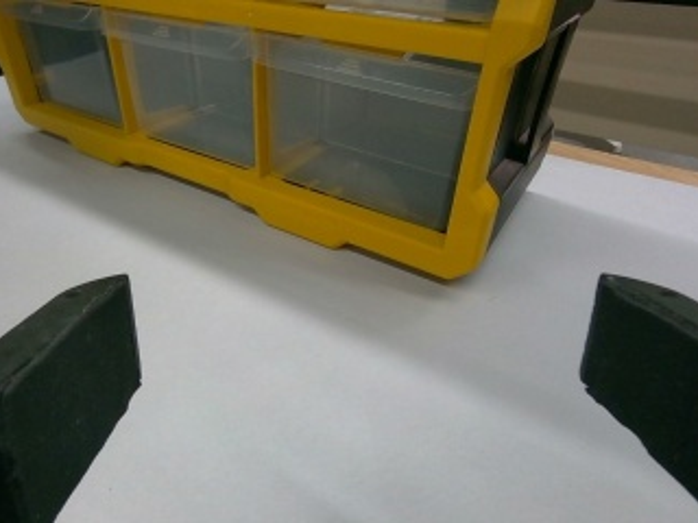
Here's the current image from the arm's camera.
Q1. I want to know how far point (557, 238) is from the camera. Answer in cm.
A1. 29.1

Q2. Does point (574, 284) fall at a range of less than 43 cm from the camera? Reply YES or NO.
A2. YES

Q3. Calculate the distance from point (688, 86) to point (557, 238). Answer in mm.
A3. 1158

